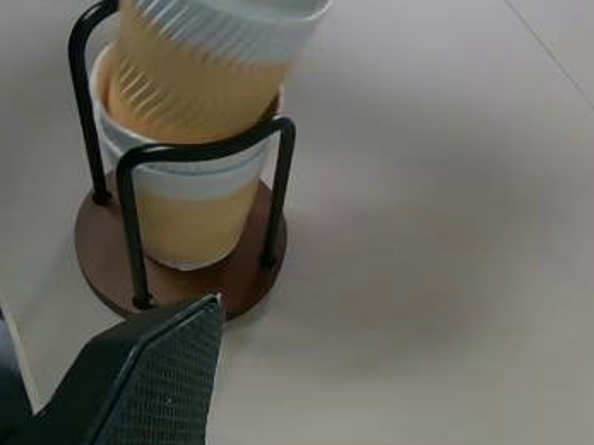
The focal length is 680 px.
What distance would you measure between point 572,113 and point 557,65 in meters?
0.048

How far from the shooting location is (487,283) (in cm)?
36.9

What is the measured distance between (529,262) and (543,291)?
1.9 cm

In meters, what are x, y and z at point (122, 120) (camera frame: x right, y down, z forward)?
(-0.064, -0.038, 0.262)

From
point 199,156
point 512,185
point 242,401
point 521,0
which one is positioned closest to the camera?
point 199,156

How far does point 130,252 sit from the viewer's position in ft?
0.948

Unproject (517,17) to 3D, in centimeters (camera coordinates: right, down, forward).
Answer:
(16.9, -15.7, 50.2)

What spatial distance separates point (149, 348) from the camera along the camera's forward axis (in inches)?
3.16

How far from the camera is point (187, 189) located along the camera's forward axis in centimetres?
27.2

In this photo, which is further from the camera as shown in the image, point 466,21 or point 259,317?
point 466,21

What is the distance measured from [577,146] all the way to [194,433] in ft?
1.350

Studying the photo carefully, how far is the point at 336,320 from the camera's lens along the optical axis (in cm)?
34.2

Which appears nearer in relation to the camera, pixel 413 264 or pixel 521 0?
pixel 413 264

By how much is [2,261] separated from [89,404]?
28.9 centimetres

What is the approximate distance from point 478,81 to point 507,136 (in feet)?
0.159

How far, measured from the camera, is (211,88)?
0.779 ft

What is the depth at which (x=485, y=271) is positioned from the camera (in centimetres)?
37.3

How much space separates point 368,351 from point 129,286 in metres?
0.119

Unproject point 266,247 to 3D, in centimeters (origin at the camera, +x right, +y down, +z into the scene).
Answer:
(-1.4, 1.3, 34.0)

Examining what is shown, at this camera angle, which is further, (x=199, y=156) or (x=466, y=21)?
(x=466, y=21)

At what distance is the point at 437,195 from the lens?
396mm

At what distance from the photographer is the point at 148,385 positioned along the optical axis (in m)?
0.077

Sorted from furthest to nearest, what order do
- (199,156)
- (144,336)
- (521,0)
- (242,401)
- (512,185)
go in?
(521,0), (512,185), (242,401), (199,156), (144,336)
